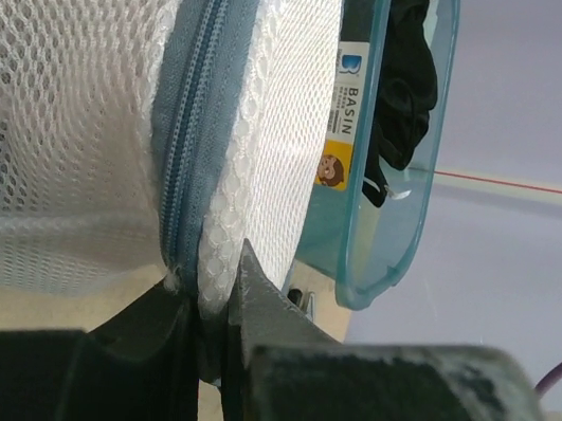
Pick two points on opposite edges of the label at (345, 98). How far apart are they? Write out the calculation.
Actual span ≈ 12.3 cm
Edges: (330, 188), (356, 42)
Span in pixels = √((356 − 330)² + (188 − 42)²) = 148 px
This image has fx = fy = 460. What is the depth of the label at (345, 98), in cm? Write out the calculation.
Distance = focal length × actual span / span in pixels = 460 × 12.3 / 148 = 38.2 cm
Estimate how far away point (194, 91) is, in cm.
9.1
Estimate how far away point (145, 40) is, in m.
0.094
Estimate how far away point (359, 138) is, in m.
0.365
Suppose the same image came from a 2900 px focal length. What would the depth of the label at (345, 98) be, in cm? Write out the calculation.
Distance = focal length × actual span / span in pixels = 2900 × 12.3 / 148 = 241.0 cm
